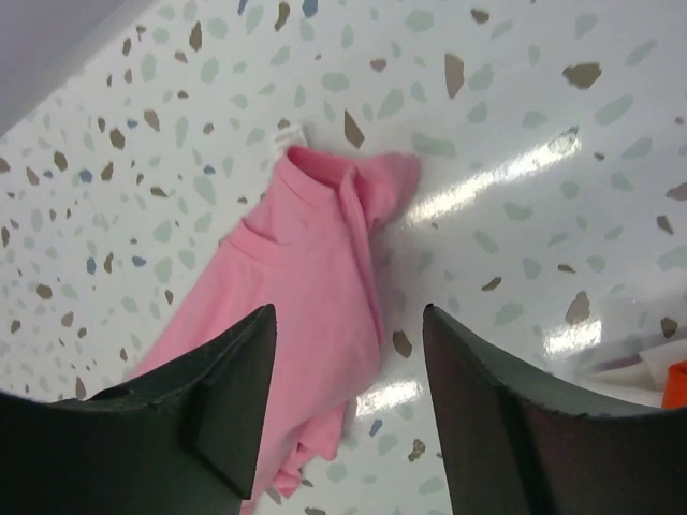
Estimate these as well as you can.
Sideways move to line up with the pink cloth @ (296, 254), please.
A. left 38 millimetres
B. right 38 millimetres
A
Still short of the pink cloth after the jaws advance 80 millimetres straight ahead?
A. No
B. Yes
B
